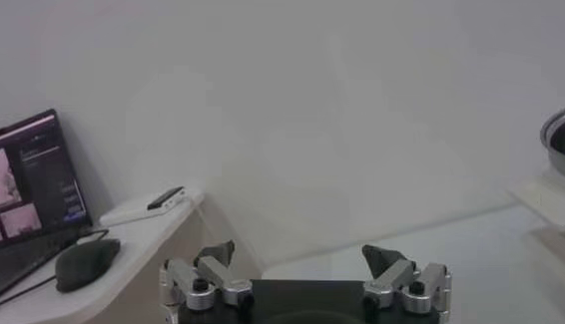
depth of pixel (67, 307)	36.2 centimeters.
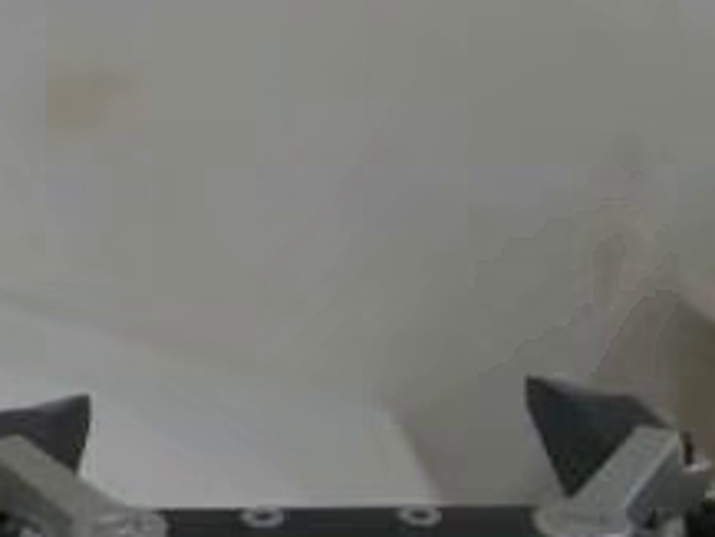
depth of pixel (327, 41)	70.4 centimeters.
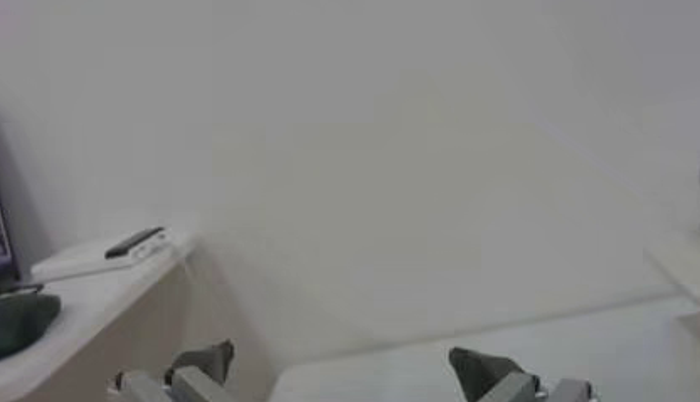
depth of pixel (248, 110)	65.4 centimeters.
